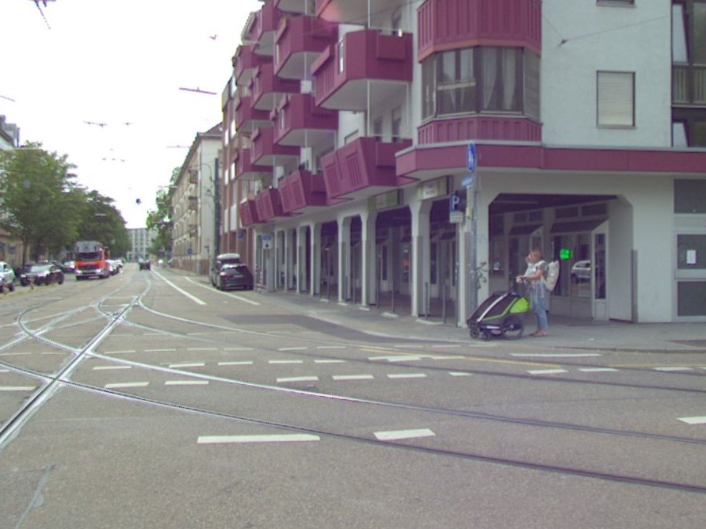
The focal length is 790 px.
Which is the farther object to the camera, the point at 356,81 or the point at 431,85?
the point at 356,81

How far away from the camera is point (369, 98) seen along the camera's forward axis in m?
23.7

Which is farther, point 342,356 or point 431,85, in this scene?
point 431,85

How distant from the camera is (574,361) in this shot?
439 inches

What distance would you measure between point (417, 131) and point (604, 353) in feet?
32.7

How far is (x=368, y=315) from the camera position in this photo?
21.9 meters

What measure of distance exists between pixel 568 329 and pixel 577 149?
382cm

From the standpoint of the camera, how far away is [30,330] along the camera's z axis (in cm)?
1685

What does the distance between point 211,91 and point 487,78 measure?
19751 millimetres

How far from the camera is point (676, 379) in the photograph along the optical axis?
9234mm

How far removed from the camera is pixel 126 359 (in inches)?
459

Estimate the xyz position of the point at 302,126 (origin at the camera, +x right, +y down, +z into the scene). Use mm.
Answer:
(-1806, -4873, 28624)

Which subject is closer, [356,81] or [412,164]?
[412,164]

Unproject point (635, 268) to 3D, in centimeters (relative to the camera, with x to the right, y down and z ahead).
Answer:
(651, 10, 1801)

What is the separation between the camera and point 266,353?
39.5 ft

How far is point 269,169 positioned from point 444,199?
24.3 metres

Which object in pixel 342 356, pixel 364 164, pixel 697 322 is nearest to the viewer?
pixel 342 356

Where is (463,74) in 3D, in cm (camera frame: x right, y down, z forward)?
(247, -407, 1729)

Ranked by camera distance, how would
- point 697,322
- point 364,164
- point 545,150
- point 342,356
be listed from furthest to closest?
1. point 364,164
2. point 697,322
3. point 545,150
4. point 342,356

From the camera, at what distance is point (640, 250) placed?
18074 mm

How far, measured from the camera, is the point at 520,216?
23844 mm

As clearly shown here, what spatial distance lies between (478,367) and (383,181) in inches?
431

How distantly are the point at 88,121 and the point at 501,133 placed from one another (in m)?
12.1
